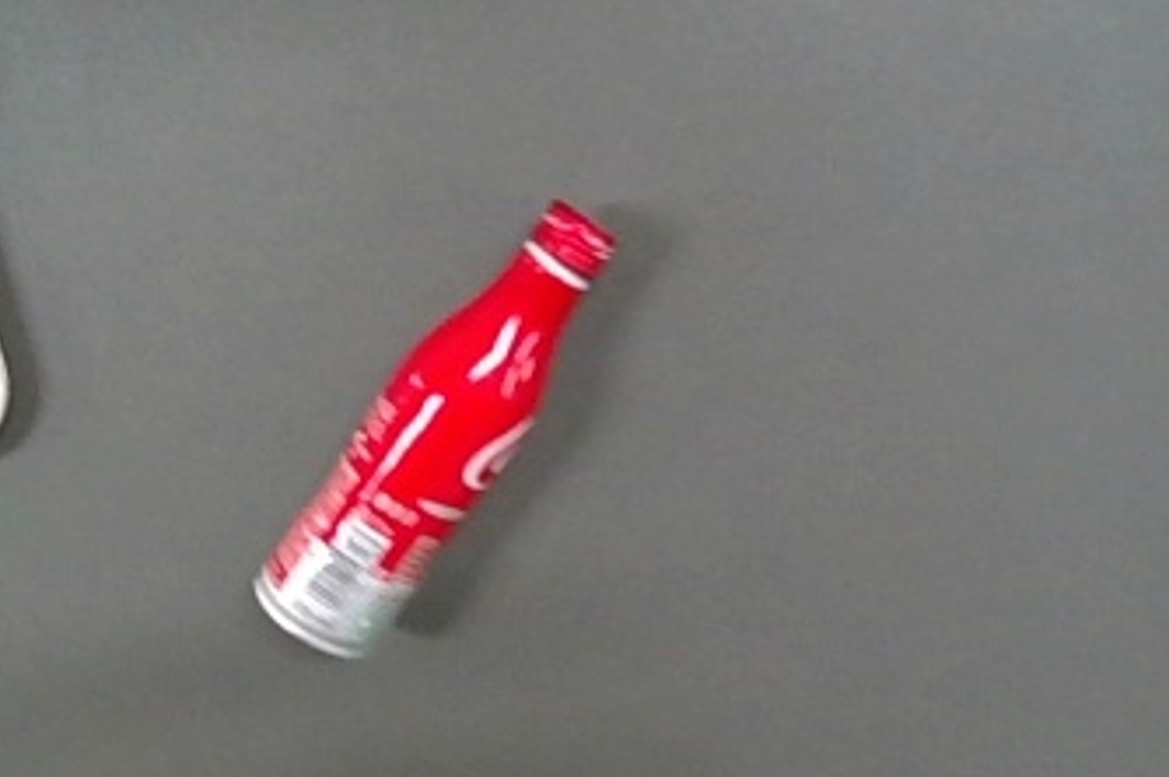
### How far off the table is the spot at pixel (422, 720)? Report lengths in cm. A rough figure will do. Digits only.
0

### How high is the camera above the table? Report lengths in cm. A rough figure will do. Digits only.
51

